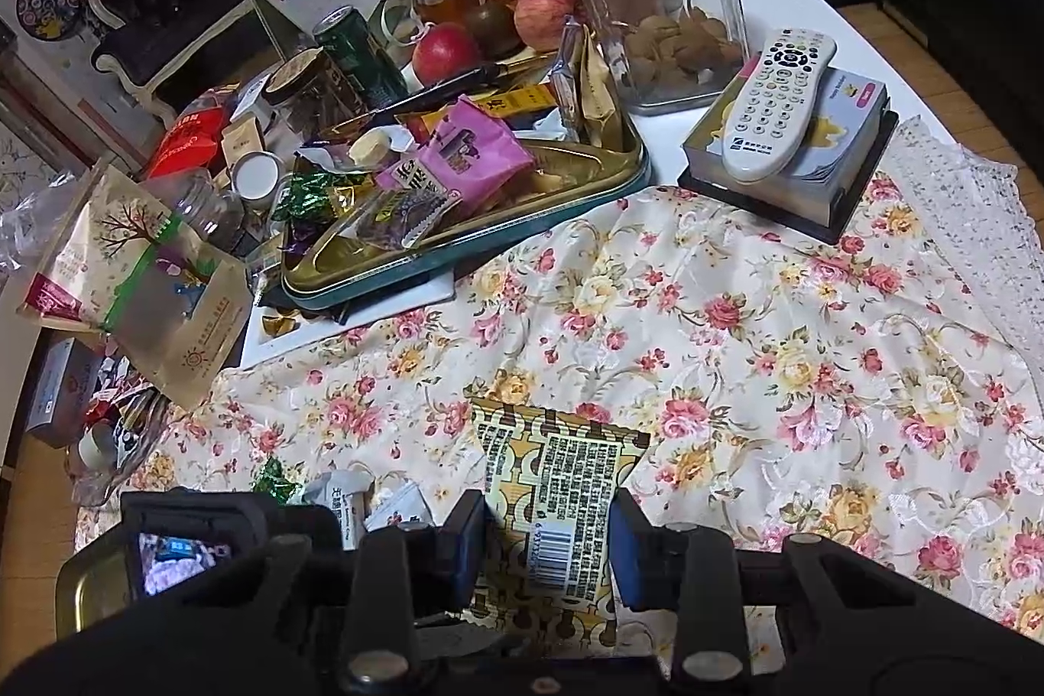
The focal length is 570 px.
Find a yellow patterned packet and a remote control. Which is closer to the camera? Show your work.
Yellow patterned packet: pixel (554, 470), depth ~ 13.4 cm
Remote control: pixel (770, 115), depth ~ 31.1 cm
Compare the depths: 13.4 < 31.1
Answer: yellow patterned packet
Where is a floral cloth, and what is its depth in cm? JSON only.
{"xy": [842, 395], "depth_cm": 28.3}
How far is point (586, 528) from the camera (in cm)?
13.0
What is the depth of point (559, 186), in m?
0.400
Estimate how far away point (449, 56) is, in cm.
49.9
